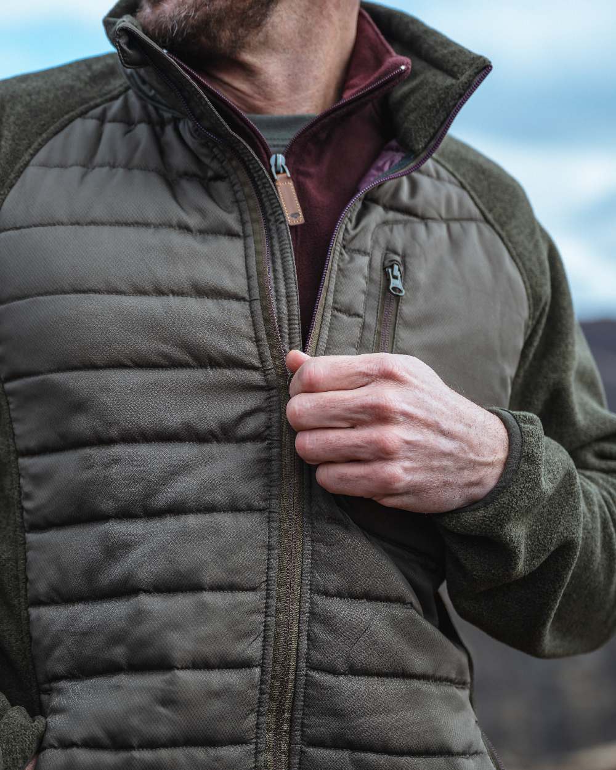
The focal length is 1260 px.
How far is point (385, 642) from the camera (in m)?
0.81
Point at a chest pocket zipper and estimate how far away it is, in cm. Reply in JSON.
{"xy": [389, 304], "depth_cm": 86.0}
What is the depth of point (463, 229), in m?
0.94
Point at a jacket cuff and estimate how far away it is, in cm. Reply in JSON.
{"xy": [508, 462], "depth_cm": 83.3}
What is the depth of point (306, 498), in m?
0.80
